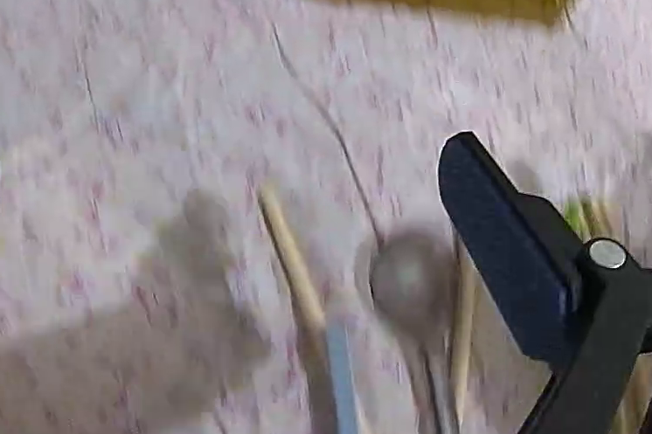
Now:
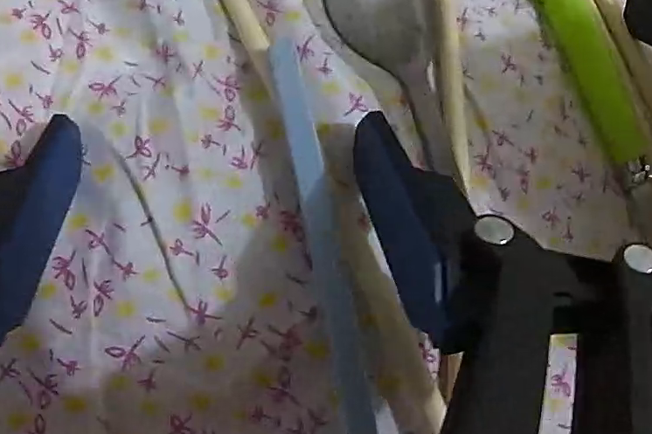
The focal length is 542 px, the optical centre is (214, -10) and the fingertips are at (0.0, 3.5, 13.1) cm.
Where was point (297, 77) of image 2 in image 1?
[345, 345]
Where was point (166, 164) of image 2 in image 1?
[242, 409]
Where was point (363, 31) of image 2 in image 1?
[398, 304]
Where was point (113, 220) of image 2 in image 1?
out of view
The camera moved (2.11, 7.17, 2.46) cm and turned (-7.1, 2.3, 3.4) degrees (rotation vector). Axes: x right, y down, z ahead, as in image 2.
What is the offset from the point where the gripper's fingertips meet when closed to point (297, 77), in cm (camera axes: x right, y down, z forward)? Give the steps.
Match in image 1: (345, 345)
Lens distortion: too large to triangulate
Depth ~ 13.4 cm
Right of the camera = (x - centre x) * depth / focal length = (297 - 214) * 13.4 / 542 = 2.1 cm
Down from the camera = (y - centre y) * depth / focal length = (77 - (-10)) * 13.4 / 542 = 2.2 cm
Offset = (right, down, depth) - fingertips = (2.1, 2.2, 13.4) - (0.0, 3.5, 13.1) = (2.1, -1.3, 0.3) cm
Between the fingers? maybe
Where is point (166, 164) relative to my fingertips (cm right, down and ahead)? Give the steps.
Match in image 1: (242, 409)
Lens distortion: too large to triangulate
Depth ~ 12.1 cm
Right of the camera ~ -1.1 cm
Down from the camera ~ 4.1 cm
Offset = (right, down, depth) - fingertips = (-1.1, 4.1, 12.1) - (0.0, 3.5, 13.1) = (-1.1, 0.6, -1.0) cm
Between the fingers? yes
